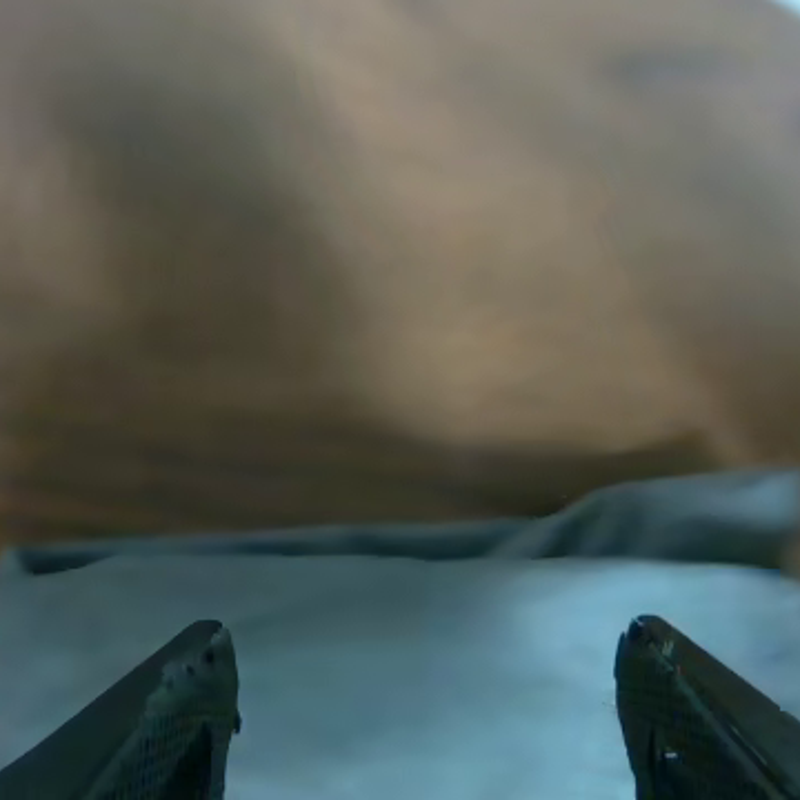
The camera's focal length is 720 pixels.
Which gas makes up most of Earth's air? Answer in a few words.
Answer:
Nitrogen
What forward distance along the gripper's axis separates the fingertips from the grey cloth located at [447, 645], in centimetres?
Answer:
around 8.7 cm
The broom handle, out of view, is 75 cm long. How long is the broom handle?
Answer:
75 cm
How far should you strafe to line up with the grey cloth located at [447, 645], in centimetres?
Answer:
right by 0.6 cm
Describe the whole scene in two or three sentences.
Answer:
Two dark gripper fingers reach in from the bottom corners over a pale blue-grey surface that looks like fabric. Behind its rumpled edge, a blurry brown and tan area fills the upper part of the view.
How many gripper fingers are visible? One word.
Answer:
Two
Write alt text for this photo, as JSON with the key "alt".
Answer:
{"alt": "Two dark gripper fingers over a pale blue-grey surface, with a blurry brown area behind"}
